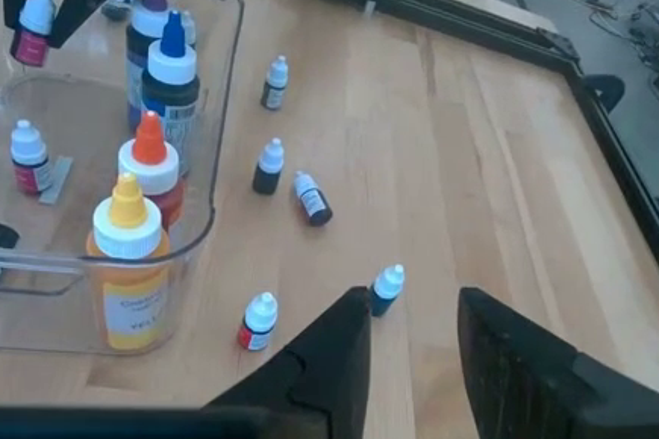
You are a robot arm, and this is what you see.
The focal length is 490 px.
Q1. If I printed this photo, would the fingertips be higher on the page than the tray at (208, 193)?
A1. no

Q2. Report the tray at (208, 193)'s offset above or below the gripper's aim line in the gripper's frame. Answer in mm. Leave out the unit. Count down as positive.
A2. 38

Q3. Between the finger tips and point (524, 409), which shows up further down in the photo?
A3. point (524, 409)

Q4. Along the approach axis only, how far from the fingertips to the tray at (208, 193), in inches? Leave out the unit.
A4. 9.6

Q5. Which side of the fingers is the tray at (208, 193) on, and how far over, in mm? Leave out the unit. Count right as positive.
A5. -124

